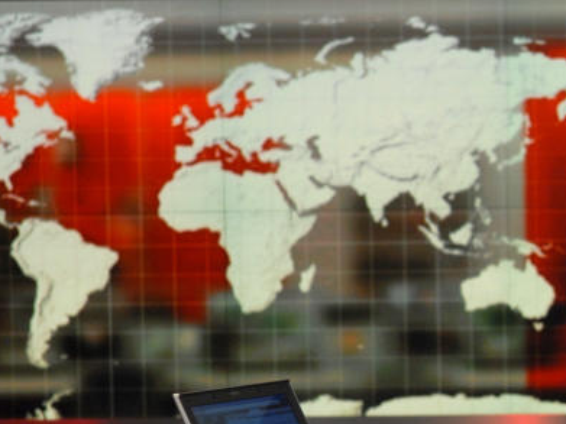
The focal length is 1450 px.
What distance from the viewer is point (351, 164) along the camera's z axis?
15.5 ft

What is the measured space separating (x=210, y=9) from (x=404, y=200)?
884mm

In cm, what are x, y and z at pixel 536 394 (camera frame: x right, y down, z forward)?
(83, 60, 468)

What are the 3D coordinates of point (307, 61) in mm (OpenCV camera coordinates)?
(82, -487, 4748)

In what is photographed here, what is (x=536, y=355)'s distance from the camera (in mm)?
4678

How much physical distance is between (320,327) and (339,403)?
257 mm

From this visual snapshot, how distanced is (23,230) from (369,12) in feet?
4.38

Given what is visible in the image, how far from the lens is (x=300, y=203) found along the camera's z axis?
4.76 m

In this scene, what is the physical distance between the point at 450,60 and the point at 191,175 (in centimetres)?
92

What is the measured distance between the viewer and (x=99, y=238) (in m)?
4.82

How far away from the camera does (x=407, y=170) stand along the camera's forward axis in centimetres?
472

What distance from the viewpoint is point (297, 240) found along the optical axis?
477 centimetres

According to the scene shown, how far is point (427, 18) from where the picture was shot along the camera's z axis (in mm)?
4714

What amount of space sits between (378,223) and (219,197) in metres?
0.53

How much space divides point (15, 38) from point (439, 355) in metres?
1.72

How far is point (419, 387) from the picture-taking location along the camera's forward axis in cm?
474

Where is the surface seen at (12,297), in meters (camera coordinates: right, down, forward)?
(-0.89, 0.28, 4.85)

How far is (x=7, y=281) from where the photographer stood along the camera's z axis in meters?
4.85
